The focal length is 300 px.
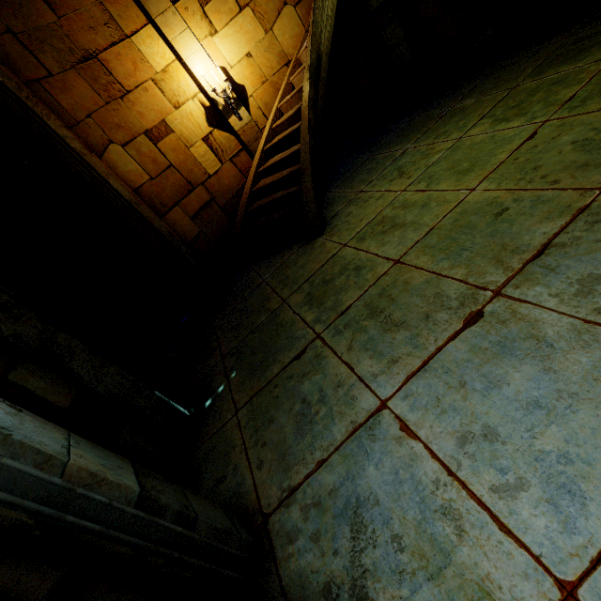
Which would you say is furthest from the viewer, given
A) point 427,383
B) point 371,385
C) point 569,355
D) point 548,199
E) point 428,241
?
point 428,241

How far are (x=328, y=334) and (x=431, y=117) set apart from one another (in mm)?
4995

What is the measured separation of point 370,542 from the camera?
156 cm

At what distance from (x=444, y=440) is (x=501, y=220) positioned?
1983mm

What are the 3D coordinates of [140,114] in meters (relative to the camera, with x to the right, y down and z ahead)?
(-3.00, -3.49, 5.63)

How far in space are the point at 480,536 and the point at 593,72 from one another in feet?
15.6

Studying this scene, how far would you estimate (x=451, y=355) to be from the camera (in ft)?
6.62

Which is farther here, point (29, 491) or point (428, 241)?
point (428, 241)

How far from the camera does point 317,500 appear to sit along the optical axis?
1889 millimetres

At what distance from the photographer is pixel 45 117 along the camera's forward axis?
4289 millimetres

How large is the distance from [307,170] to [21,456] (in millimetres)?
4732

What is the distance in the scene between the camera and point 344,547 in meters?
1.62

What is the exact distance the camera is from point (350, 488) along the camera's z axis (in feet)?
5.95

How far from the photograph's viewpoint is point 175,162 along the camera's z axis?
6012 mm

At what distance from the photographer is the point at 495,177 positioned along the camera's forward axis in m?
3.10

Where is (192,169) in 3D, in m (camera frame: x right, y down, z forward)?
(-2.25, -2.72, 6.23)

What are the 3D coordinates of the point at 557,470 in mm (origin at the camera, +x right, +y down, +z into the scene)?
(1133, 752, 1326)

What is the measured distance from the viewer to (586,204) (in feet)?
7.20

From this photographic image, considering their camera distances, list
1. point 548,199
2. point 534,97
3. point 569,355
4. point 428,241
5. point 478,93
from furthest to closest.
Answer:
point 478,93 → point 534,97 → point 428,241 → point 548,199 → point 569,355

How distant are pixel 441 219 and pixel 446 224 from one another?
0.48ft

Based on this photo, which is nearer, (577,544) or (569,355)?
(577,544)

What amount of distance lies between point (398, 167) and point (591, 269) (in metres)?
3.59

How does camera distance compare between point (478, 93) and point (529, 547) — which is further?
point (478, 93)
